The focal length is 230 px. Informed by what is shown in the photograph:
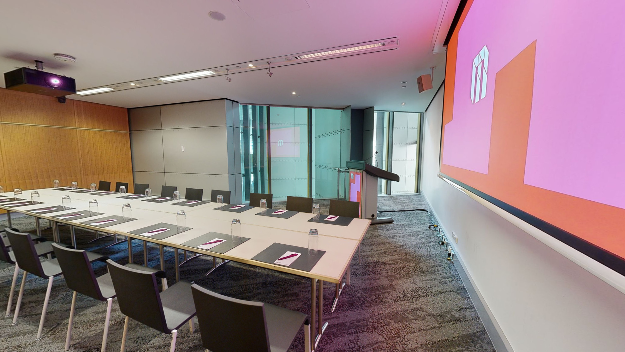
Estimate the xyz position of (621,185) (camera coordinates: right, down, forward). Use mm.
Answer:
(803, 24, 599)

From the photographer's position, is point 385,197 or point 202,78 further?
point 385,197

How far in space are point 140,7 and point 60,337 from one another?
3.11m

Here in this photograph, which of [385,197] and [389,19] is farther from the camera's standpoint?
[385,197]

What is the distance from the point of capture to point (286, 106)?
285 inches

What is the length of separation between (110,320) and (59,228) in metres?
4.20

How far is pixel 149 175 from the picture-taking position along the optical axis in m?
7.43

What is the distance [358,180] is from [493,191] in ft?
10.9

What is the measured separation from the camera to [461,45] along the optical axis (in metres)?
2.19

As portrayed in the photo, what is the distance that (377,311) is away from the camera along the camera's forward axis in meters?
2.32

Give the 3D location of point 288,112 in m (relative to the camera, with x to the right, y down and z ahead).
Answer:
(-0.79, -2.07, 7.45)

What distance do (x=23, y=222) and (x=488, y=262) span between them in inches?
339

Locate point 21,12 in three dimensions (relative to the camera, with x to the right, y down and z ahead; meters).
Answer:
(-2.96, -1.66, 2.34)

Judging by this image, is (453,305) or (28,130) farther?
(28,130)

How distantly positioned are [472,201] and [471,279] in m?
0.89

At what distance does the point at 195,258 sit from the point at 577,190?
393 centimetres

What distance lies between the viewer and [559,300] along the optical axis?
1.25m

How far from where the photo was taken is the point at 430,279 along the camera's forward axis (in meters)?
2.88

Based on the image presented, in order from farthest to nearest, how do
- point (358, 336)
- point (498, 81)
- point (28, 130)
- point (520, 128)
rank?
point (28, 130) > point (358, 336) > point (498, 81) > point (520, 128)

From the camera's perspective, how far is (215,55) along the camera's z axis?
3402 millimetres

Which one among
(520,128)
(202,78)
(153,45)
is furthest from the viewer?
(202,78)

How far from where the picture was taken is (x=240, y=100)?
651 centimetres

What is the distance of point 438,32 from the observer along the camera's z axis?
8.94 feet
